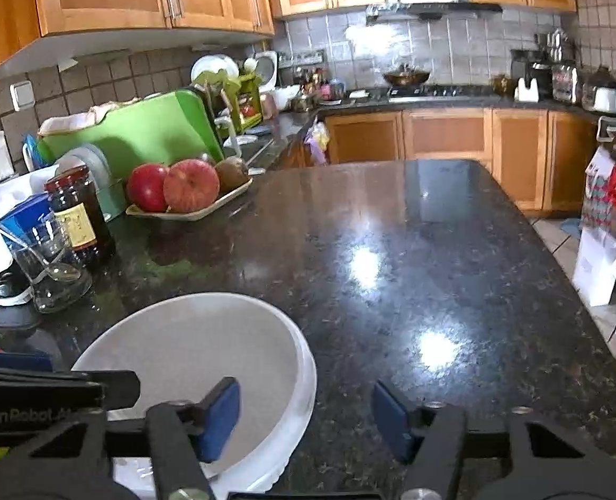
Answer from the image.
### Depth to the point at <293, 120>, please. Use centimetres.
218.0cm

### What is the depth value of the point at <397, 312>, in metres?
0.297m

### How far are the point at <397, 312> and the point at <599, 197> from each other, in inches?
92.6in

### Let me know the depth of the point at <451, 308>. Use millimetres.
290mm

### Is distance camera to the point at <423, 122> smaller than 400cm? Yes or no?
Yes

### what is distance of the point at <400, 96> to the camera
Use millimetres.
2484mm

